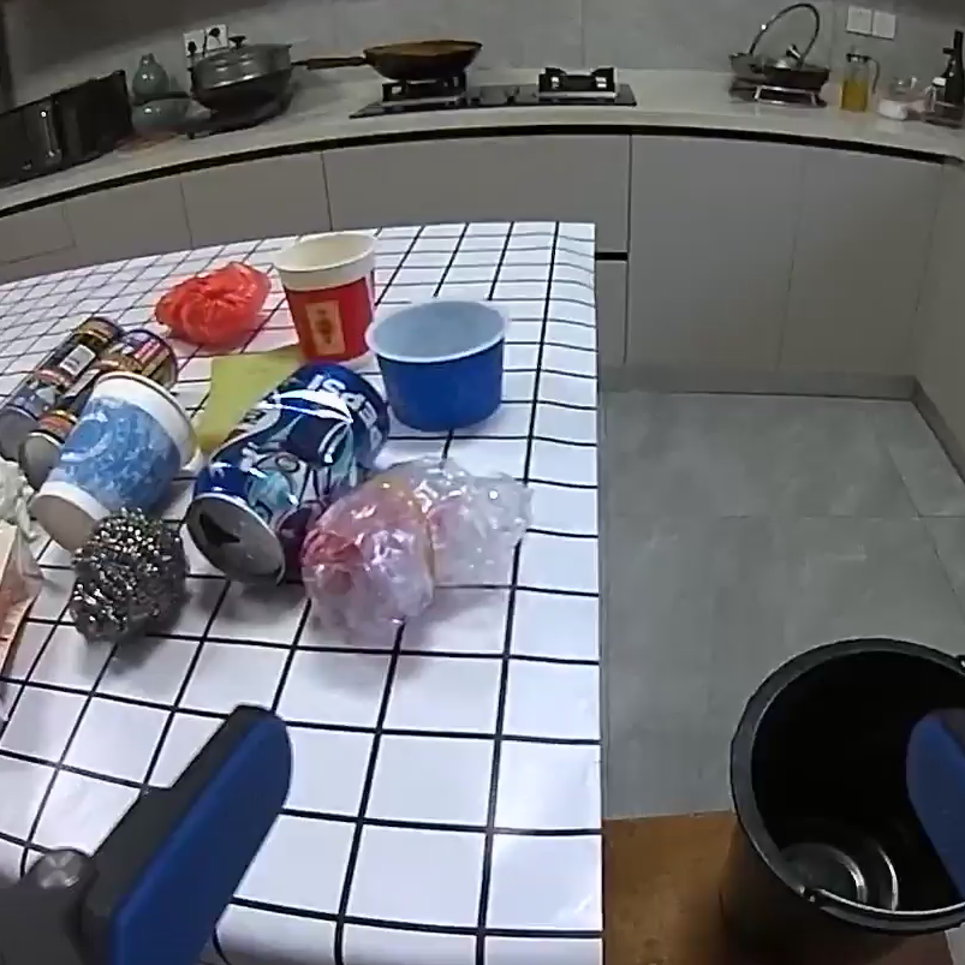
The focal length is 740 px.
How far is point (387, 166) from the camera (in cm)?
163.3
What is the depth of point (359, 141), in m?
1.597
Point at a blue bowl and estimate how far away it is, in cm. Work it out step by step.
Location: (435, 363)
Edges: (379, 365), (502, 365)
Apparent span = 502 - 379 = 123 px
Physical span ≈ 6.9 cm
Depth = focal length * physical span / apparent span = 740 * 6.9 / 123 = 41.5 cm
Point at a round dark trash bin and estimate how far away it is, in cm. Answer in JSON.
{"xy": [837, 873], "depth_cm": 62.6}
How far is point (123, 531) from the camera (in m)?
0.276
